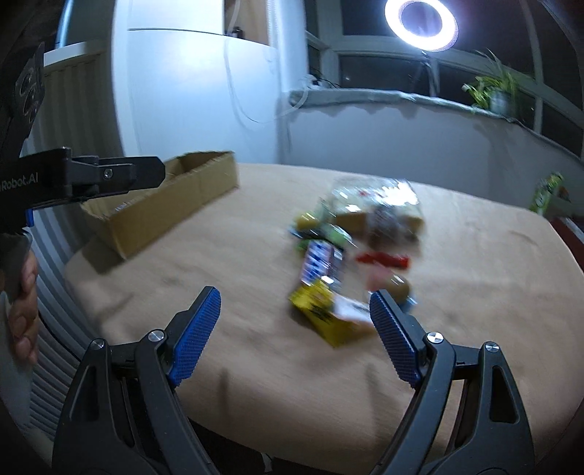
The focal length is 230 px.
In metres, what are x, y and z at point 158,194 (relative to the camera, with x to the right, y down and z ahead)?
(-0.172, -0.046, 0.247)

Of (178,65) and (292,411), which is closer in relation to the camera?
(292,411)

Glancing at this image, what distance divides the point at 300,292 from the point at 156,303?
0.135 metres

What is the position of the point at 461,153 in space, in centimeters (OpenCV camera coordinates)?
(60.4, -27.9, 60.8)

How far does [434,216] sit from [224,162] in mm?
339

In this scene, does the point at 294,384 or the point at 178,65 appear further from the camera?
the point at 178,65

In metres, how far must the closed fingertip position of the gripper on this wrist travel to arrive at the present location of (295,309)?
0.047

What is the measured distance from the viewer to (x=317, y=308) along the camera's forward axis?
0.484 feet

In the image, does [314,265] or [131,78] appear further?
[131,78]

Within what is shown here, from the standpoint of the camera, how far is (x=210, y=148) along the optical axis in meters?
0.559

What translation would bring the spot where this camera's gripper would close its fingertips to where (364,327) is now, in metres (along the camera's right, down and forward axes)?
(0.048, 0.030, 0.012)

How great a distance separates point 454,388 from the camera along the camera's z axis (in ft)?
0.300

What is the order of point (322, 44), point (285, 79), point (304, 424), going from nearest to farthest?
point (304, 424) → point (285, 79) → point (322, 44)

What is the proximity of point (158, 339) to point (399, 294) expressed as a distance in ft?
0.530

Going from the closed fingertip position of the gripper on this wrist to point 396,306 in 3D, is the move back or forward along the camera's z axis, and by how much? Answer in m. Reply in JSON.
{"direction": "back", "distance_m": 0.039}

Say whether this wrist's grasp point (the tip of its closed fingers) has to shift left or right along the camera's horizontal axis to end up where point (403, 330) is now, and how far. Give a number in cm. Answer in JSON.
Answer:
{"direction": "right", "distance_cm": 4.2}

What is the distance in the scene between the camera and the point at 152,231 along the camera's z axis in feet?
0.828

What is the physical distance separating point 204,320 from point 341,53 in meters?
1.705

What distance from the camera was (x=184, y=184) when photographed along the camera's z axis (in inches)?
11.19

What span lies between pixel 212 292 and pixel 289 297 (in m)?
0.088

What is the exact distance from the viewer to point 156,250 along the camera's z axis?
242 millimetres

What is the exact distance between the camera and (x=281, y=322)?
0.159 meters

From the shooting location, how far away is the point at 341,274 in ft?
0.654

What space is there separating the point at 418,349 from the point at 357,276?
133mm

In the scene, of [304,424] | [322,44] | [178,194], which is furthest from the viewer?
[322,44]

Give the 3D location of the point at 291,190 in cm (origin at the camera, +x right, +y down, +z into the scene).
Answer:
(-0.4, -6.7, 37.0)

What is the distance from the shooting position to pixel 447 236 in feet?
0.779
